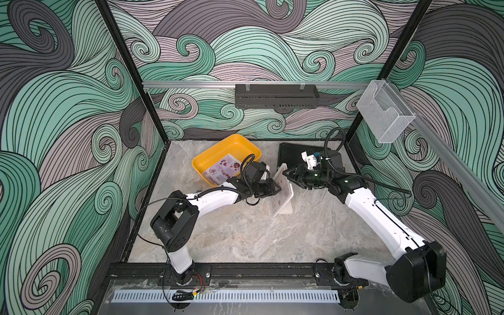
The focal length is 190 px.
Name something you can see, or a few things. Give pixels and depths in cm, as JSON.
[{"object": "white slotted cable duct", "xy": [141, 297], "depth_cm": 70.6}, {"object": "black base mounting rail", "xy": [220, 272], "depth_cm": 76.5}]
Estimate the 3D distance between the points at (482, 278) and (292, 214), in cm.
59.5
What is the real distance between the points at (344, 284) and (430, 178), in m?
0.505
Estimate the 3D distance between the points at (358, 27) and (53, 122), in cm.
112.8
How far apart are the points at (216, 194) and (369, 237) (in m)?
0.738
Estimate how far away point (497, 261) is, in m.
0.523
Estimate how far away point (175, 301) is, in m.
0.701
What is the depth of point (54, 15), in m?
0.562
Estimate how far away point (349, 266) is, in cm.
62.0
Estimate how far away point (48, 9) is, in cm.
54.0
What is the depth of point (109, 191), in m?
0.781
